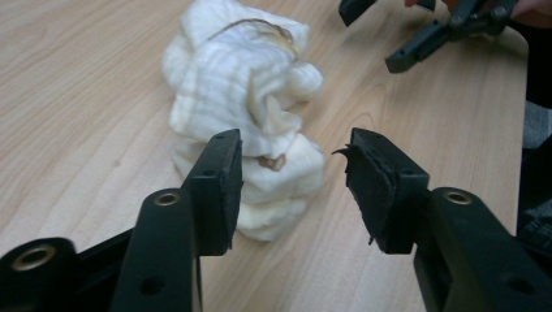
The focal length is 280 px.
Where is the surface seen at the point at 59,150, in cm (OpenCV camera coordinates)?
(-12.7, -0.4, 16.4)

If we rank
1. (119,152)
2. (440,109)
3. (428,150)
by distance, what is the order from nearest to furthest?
1. (119,152)
2. (428,150)
3. (440,109)

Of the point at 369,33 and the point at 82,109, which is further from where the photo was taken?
the point at 369,33

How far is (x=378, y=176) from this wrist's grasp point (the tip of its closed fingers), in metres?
0.036

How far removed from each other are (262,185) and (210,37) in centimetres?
8.5

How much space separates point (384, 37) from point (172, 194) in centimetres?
26.5

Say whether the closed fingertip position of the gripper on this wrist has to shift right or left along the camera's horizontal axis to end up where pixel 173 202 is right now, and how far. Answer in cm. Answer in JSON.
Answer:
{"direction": "left", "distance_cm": 3.6}

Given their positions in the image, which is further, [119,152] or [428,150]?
[428,150]

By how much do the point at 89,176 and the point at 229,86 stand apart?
0.323ft

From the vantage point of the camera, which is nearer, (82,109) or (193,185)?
(193,185)

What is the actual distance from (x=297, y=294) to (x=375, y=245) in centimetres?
5.4

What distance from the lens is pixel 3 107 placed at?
172 mm

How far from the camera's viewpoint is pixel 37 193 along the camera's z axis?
0.151 metres

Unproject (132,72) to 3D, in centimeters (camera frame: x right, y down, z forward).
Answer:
(-10.3, -6.0, 20.1)

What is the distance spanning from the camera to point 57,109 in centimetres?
17.7

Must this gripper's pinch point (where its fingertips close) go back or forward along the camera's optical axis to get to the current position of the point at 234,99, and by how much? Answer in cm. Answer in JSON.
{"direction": "forward", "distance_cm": 2.2}

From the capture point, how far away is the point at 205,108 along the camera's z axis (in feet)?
0.441

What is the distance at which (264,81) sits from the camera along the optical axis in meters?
0.144

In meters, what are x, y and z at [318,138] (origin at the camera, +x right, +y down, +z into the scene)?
(0.029, -0.012, 0.195)

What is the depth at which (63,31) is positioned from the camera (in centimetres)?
21.0

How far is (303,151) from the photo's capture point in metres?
0.151

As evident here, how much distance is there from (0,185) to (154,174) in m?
0.077

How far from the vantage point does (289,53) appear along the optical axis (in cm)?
16.6

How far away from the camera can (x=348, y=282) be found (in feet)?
0.495

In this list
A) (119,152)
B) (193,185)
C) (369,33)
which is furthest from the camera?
(369,33)

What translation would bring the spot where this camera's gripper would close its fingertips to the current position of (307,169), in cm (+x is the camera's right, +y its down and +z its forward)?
(0.7, 0.5, 3.9)

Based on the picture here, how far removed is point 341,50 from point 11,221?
253mm
